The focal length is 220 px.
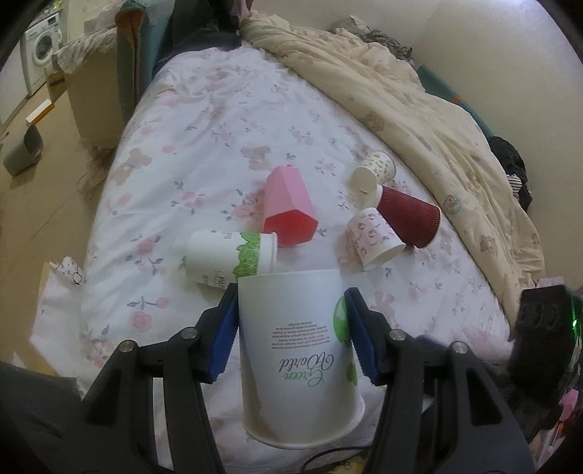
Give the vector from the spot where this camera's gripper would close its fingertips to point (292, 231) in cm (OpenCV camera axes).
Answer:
(-0.1, -3.8, 12.7)

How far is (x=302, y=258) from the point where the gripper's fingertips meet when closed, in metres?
0.161

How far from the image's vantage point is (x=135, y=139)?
25.4 cm

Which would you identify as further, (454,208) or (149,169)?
(454,208)

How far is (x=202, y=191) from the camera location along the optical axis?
0.906ft

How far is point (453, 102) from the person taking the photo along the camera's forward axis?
2.870ft

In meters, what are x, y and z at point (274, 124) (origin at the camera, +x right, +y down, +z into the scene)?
(-0.036, -0.214, 0.399)

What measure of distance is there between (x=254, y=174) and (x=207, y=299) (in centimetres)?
19.4

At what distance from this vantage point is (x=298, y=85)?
51.8 centimetres

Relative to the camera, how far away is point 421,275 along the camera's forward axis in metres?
0.354

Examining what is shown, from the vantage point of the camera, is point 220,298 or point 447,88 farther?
point 447,88

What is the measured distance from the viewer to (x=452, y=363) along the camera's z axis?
54 mm

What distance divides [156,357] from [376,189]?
360 mm

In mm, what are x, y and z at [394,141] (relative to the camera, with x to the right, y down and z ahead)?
(253, -232, 486)

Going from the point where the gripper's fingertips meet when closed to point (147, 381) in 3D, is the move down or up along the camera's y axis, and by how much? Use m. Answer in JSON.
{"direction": "down", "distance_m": 0.020}

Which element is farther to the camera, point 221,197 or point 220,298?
point 221,197

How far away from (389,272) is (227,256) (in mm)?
259

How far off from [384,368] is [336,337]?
0.091 feet

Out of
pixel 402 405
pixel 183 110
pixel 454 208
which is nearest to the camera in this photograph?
pixel 402 405

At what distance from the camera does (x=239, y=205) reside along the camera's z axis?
291 millimetres

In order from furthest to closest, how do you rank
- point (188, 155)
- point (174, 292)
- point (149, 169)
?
point (188, 155), point (149, 169), point (174, 292)

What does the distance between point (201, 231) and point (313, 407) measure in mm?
178

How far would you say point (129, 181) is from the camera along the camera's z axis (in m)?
0.223

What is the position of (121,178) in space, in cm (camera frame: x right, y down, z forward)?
(-22.2, -7.1, 22.1)

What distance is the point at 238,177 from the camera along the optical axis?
311 mm

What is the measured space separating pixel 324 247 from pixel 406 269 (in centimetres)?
16.2

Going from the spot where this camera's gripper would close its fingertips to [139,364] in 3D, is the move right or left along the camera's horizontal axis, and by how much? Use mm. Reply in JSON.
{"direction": "left", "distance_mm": 56}
